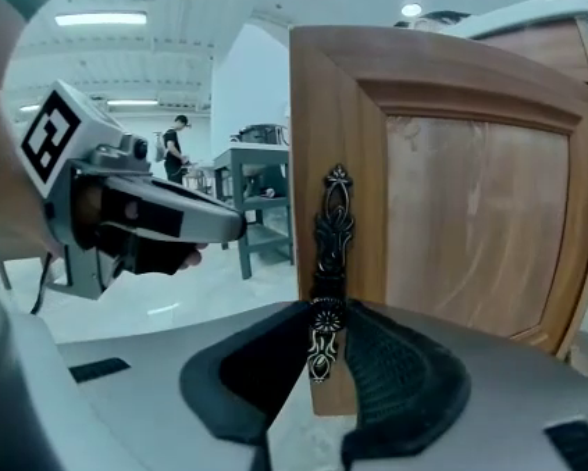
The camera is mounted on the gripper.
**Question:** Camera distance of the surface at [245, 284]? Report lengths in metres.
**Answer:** The picture puts the surface at [245, 284] at a depth of 1.190 meters.

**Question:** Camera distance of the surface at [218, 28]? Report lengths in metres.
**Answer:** The picture puts the surface at [218, 28] at a depth of 2.102 meters.

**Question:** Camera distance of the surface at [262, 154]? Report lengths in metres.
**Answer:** The picture puts the surface at [262, 154] at a depth of 1.135 meters.

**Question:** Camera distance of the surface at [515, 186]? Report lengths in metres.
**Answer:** The picture puts the surface at [515, 186] at a depth of 0.095 meters.

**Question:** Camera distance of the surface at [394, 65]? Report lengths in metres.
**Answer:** The picture puts the surface at [394, 65] at a depth of 0.087 meters.

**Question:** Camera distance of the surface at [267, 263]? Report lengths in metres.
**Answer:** The picture puts the surface at [267, 263] at a depth of 1.440 meters.

